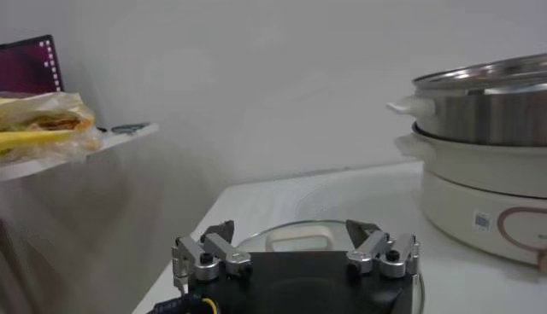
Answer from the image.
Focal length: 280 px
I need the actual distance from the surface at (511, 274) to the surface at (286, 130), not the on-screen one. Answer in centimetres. Somewhere around 52.8 cm.
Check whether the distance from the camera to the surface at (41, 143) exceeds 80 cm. no
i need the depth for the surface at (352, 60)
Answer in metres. 0.669 m, roughly.
